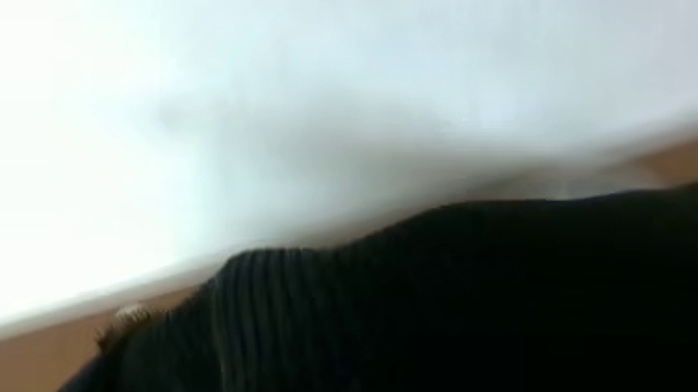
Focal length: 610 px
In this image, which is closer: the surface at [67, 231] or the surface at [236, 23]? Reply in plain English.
Between the surface at [67, 231] and the surface at [236, 23], the one closer to the camera is the surface at [236, 23].
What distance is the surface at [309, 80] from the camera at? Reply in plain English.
The range from the camera to the surface at [309, 80] is 34.1 centimetres.
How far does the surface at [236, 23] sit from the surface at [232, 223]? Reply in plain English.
distance from the surface at [232, 223] to the surface at [236, 23] is roughly 15.5 centimetres
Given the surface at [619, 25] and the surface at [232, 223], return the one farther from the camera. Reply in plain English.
Of the surface at [619, 25] and the surface at [232, 223], the one farther from the camera is the surface at [232, 223].
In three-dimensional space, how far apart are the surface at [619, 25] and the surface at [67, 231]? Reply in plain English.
Between the surface at [619, 25] and the surface at [67, 231], the distance is 36.3 centimetres.
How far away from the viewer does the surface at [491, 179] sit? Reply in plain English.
The surface at [491, 179] has a depth from the camera of 43.2 centimetres.
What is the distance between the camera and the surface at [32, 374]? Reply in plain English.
In camera coordinates, the surface at [32, 374] has a depth of 42.8 centimetres.
